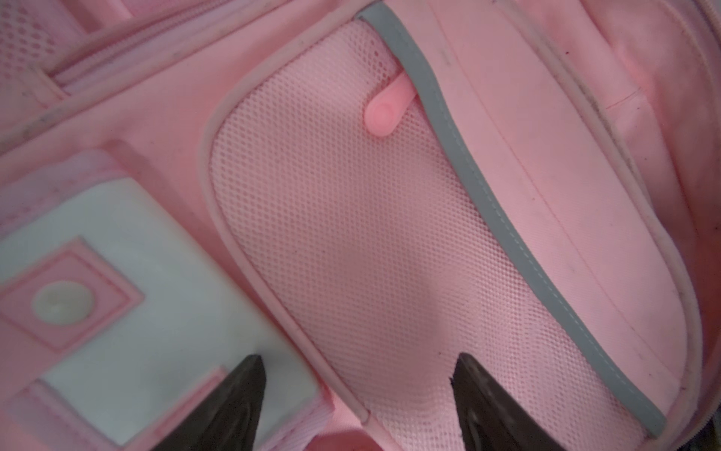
Find the distance between the point at <655, 105> and the camera. Use inches. No need to be exact.
Answer: Roughly 6 inches.
Need depth of the point at <74, 253> from the camera. Use inches. No need to be exact.
Answer: Depth: 3 inches.
Is the point at <564, 127> more in the foreground than the point at <296, 293>? Yes or no?
Answer: No
Identify the one closer to the camera: the point at <600, 233> or the point at <156, 34>.
Answer: The point at <156, 34>, it seems.
